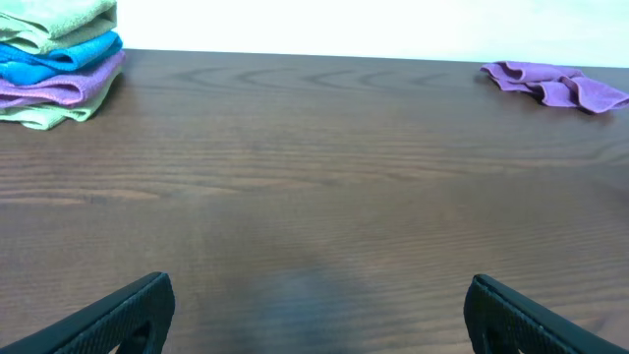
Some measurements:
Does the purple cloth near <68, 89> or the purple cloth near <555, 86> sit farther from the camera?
the purple cloth near <555, 86>
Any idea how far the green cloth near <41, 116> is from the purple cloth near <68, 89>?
4.1 centimeters
